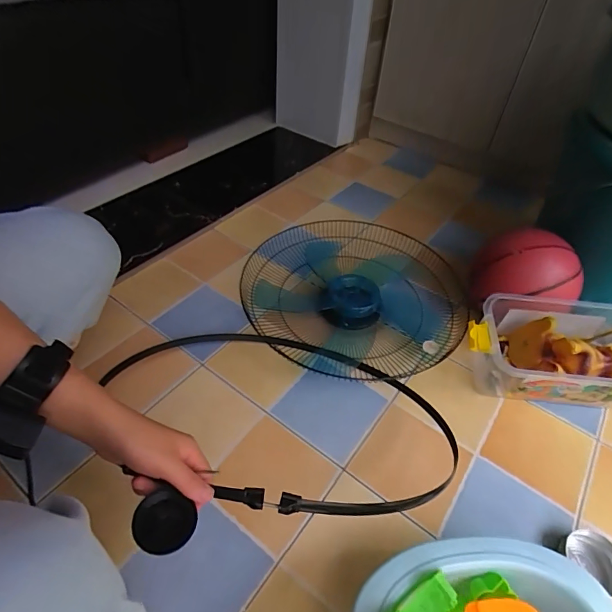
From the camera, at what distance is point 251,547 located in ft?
1.73

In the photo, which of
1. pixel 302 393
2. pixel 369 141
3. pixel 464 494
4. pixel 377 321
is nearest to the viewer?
pixel 464 494

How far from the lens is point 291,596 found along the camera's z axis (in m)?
0.50

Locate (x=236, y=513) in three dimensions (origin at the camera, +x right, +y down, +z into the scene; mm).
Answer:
(-94, 280, 548)

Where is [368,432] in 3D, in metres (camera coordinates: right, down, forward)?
(0.100, 0.204, 0.658)

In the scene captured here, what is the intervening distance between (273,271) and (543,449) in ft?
1.94

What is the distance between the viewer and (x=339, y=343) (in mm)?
774

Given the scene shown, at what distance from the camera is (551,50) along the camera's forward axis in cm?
96.0

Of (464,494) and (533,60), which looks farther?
(533,60)

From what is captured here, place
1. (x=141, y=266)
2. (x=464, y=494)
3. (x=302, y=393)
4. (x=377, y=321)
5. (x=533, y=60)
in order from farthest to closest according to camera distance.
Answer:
1. (x=533, y=60)
2. (x=141, y=266)
3. (x=377, y=321)
4. (x=302, y=393)
5. (x=464, y=494)

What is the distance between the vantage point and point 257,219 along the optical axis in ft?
3.53

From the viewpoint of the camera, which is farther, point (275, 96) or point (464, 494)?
point (275, 96)

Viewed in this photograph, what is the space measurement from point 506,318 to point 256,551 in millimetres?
553

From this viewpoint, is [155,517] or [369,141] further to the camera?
[369,141]

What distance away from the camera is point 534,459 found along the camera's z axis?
637mm

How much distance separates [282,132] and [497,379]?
3.584 feet

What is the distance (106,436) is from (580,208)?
0.80 m

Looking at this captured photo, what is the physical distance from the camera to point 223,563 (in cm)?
51.9

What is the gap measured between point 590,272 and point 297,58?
967 millimetres

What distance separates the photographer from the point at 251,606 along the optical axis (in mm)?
490

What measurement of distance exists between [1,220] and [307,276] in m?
0.56

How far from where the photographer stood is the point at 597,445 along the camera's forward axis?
0.66 metres

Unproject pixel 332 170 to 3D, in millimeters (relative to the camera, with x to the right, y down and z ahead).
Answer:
(82, -415, 1249)
